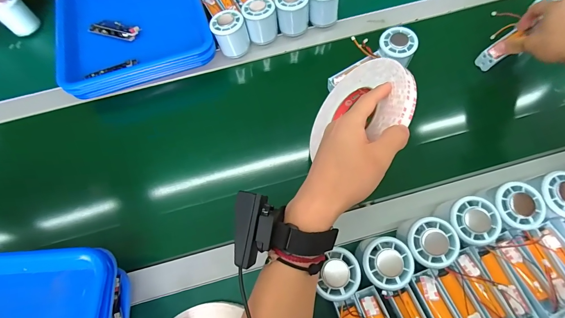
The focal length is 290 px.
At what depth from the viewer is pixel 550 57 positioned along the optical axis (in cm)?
38.9

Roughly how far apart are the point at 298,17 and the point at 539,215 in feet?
1.49

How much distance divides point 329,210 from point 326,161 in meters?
0.05

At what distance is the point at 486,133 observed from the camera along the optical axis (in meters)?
0.56

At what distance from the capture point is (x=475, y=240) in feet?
1.11

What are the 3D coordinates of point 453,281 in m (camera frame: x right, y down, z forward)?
(0.202, 0.145, 0.340)

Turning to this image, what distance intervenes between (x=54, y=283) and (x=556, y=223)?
616mm

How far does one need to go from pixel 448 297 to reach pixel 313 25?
18.81 inches

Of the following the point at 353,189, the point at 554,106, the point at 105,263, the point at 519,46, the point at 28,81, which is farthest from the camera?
the point at 28,81

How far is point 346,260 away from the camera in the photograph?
33.3 cm

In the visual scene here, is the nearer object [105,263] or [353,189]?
[353,189]

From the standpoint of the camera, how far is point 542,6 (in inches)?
16.67

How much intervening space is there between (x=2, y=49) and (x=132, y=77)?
0.35 meters

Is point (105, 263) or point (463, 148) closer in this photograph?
point (105, 263)

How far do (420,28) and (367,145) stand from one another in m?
0.45

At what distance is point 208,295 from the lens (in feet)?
1.22

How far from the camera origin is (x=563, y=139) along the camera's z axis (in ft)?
1.65

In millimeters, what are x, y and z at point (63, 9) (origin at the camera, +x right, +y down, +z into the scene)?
(-407, -278, 534)

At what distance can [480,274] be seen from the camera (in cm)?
34.5

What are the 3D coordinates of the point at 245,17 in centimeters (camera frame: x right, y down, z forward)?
(-6.2, -23.7, 48.1)

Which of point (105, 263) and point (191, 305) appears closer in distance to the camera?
point (105, 263)

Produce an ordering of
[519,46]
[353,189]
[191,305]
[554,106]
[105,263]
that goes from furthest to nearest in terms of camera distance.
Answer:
[554,106]
[519,46]
[191,305]
[105,263]
[353,189]

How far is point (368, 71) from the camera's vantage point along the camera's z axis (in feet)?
1.22
